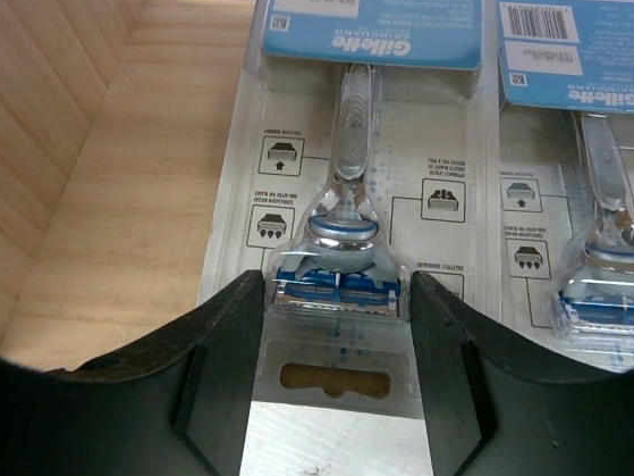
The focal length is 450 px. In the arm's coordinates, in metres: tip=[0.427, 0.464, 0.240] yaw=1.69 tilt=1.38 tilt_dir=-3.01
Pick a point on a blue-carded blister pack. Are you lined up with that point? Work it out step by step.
Blue-carded blister pack: pixel (369, 5)
Where the gripper would land if lowered straight down: (329, 277)
Error right in the picture ≈ 0.014 m
Error up in the picture ≈ 0.094 m
Picture right, in the arm's axes = (cos(yaw), sin(yaw)) = (cos(1.69), sin(1.69)) = (-0.119, 0.993)
Picture up, in the arm's axes = (-sin(yaw), cos(yaw)) = (-0.993, -0.119)
Move = error right × picture right + error up × picture up = 0.014 × (-0.119, 0.993) + 0.094 × (-0.993, -0.119) = (-0.095, 0.003) m
New position = tip + move = (0.427, 0.464) + (-0.095, 0.003) = (0.332, 0.467) m
Distance to move = √((-0.095)² + 0.003²) = 0.095 m
Lined up (within 0.02 m)? 0.095 ≥ 0.02, so no
